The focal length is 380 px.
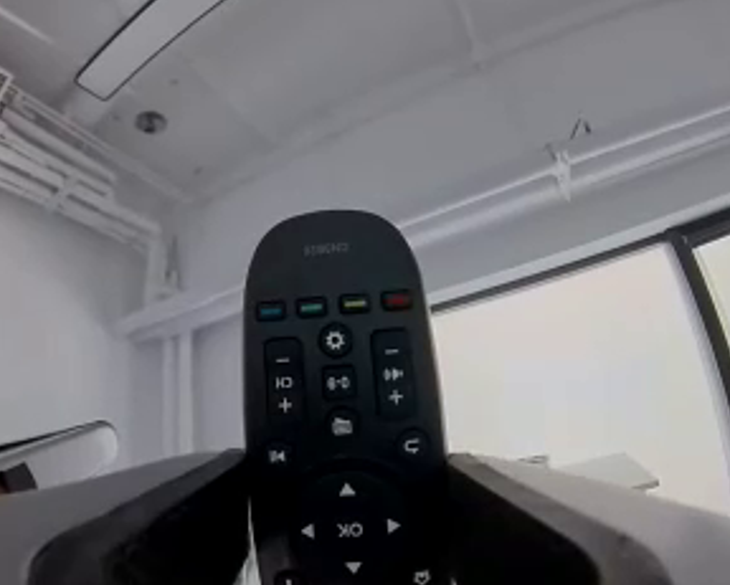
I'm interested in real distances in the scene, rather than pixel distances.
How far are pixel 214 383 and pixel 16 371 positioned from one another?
1.35m

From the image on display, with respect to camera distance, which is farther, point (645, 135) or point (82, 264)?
point (82, 264)

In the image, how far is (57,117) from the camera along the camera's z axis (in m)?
1.91

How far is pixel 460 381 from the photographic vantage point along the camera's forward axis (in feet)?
7.44

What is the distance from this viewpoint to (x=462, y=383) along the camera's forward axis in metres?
2.25

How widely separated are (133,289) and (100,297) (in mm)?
296

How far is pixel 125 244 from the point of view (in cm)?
280.7

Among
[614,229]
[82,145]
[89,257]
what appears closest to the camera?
[614,229]

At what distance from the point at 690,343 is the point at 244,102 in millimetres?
3130

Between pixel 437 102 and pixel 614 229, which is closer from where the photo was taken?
pixel 614 229

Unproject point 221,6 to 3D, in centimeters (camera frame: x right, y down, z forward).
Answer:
(-79.8, -160.9, 174.6)

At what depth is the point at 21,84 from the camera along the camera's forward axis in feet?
5.83

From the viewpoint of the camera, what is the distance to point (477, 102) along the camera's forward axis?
2.14 metres

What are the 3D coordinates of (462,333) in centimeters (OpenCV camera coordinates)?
(60.3, 25.3, 233.3)

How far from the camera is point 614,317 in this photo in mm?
1977

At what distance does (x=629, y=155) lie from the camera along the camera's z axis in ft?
4.97

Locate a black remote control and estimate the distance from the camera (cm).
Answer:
(343, 439), 9.3 cm

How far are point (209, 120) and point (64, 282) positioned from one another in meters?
1.58
